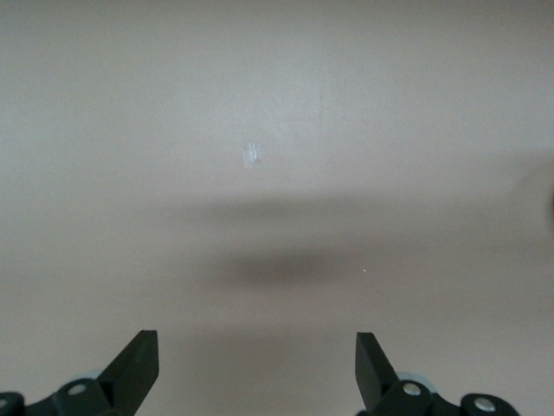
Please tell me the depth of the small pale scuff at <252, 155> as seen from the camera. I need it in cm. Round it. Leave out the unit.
44
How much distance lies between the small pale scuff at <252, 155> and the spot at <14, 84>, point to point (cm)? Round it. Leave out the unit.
31
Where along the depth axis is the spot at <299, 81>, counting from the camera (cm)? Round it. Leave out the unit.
42
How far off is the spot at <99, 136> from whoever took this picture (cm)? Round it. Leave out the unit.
43
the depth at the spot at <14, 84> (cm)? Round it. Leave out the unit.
42
